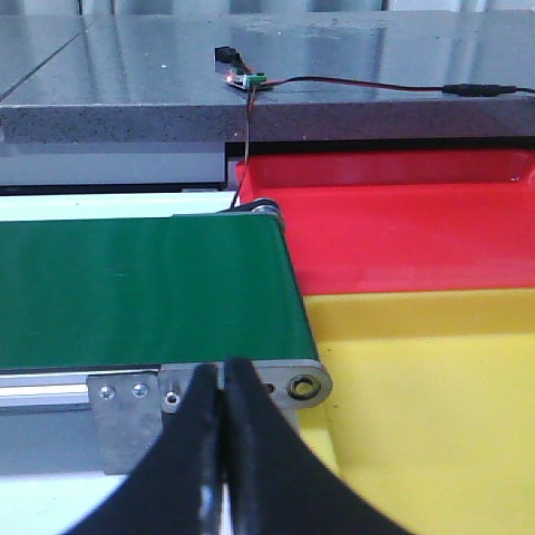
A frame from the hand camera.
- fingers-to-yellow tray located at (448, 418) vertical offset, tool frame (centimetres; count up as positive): -13
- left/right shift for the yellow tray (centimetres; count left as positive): -13
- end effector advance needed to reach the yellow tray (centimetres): 17
